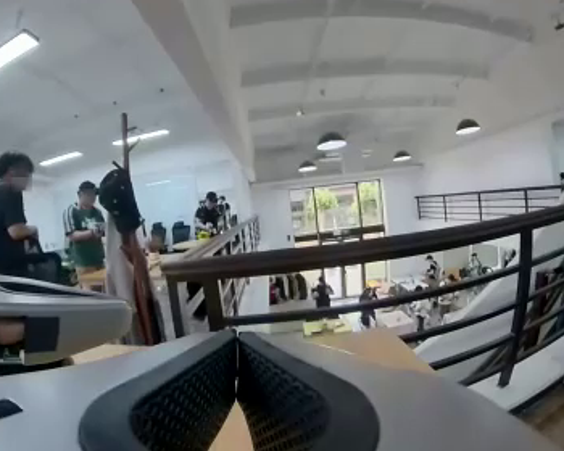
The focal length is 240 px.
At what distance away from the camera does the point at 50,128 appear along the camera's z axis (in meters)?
3.106

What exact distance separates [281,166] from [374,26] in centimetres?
416.3

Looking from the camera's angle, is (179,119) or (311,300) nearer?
(179,119)

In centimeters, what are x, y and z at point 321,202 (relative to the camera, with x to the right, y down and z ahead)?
(110.8, -64.4, 676.9)

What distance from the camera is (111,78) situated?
2603mm

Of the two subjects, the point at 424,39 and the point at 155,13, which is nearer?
the point at 155,13

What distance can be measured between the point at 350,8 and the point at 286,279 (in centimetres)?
592.7

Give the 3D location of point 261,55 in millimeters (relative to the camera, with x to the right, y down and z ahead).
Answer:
(-228, -2564, 3167)

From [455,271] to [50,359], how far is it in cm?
730.3

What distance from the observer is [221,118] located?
7.094 ft

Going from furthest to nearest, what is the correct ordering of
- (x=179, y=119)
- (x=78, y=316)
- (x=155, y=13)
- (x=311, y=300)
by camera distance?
(x=311, y=300) → (x=179, y=119) → (x=155, y=13) → (x=78, y=316)

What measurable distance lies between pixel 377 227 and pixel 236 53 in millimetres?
5680

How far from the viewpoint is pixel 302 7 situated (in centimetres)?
234.0

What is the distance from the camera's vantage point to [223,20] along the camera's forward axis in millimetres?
2337

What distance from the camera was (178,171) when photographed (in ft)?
14.371

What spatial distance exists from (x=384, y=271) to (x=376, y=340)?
6.691 metres

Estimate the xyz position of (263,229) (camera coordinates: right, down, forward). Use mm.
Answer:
(-512, 117, 6772)

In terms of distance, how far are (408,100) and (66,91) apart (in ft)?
21.697

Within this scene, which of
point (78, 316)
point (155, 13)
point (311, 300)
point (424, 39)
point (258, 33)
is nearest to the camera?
point (78, 316)

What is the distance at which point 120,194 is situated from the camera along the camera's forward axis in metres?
0.823

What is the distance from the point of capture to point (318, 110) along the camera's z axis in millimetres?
4792

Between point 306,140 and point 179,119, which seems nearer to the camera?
point 179,119

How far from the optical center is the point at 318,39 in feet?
9.771
